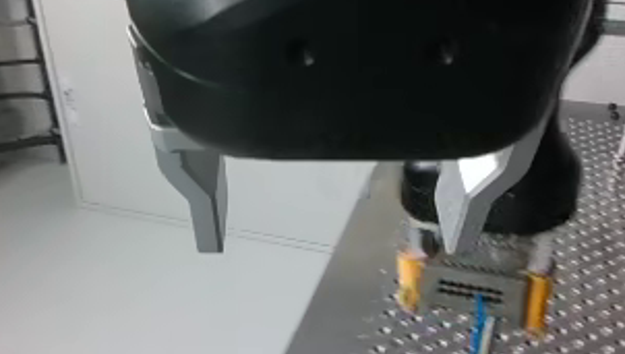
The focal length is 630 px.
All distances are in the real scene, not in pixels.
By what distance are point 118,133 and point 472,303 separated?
155.4 centimetres

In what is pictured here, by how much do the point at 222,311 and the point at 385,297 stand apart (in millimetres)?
1065

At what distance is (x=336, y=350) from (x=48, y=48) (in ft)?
4.819

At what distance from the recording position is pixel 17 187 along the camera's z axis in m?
2.002

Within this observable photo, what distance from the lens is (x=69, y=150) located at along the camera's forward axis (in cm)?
179.0

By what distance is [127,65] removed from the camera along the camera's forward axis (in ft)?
5.222

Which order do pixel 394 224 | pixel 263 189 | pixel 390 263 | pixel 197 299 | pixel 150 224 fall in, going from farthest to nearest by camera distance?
pixel 150 224, pixel 263 189, pixel 197 299, pixel 394 224, pixel 390 263

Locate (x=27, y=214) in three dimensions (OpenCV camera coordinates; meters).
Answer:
(-0.857, 0.112, 1.863)

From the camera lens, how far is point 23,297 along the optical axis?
1538 mm

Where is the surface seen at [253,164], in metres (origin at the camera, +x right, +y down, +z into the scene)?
(-0.153, -0.032, 1.629)

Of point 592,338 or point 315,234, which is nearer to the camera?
point 592,338

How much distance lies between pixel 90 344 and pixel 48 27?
0.811 m

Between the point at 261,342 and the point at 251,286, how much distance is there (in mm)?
197

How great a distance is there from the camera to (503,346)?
0.446 meters

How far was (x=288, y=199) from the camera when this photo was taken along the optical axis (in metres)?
1.649

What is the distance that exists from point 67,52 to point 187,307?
734 millimetres

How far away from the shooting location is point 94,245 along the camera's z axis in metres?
1.723

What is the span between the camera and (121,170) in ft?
5.809

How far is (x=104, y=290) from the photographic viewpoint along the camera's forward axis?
1560 millimetres

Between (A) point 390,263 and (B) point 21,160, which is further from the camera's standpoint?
(B) point 21,160

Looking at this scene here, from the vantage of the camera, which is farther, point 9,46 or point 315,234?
point 9,46

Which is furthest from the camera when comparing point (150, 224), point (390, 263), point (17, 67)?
point (17, 67)

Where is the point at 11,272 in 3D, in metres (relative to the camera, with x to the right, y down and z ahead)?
(-0.791, 0.250, 1.619)
